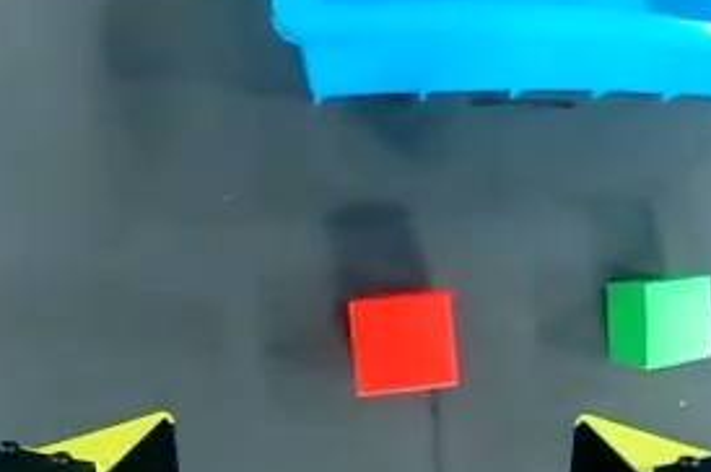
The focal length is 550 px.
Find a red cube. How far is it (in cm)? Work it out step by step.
Location: (400, 343)
Opposite edges: (398, 291), (409, 394)
Size in pixels = √((409 − 398)² + (394 − 291)²) = 104 px
Real size ≈ 3.1 cm
Distance from the camera = focal length × real size / size in pixels = 550 × 3.1 / 104 = 16.4 cm
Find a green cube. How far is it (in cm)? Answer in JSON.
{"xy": [657, 320], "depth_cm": 16.0}
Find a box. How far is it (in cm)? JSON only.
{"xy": [554, 60], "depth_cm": 15.8}
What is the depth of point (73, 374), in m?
0.18
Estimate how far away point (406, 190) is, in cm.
19.0
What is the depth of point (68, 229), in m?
0.18
